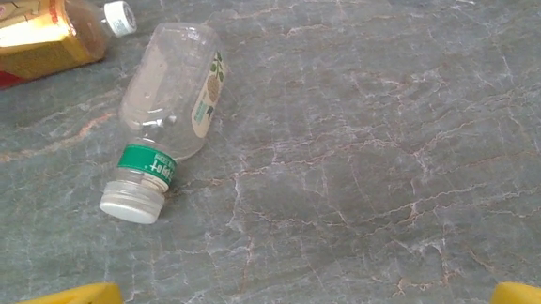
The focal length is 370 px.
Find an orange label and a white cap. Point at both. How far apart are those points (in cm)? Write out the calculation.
Orange label: at (40, 45), depth ≈ 32.6 cm
White cap: at (117, 10), depth ≈ 34.2 cm
Gap in the image plane ≈ 7.2 cm
Depth gap = 34.2 - 32.6 = 1.6 cm
Total distance = √(gap in the image plane² + depth gap²) = √(7.2² + 1.6²) = 7.4 cm
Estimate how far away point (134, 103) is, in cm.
27.2
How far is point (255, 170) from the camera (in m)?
0.30
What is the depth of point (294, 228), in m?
0.27
